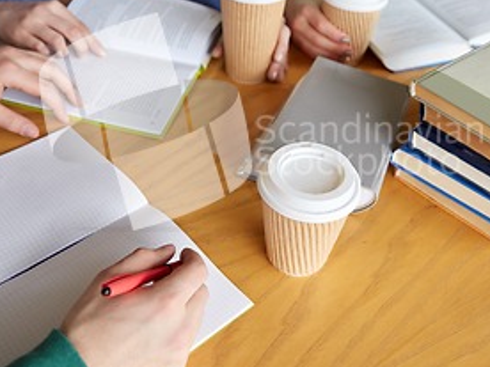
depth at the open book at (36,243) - 0.580 meters
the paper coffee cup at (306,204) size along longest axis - 0.098 meters
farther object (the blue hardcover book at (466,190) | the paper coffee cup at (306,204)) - the blue hardcover book
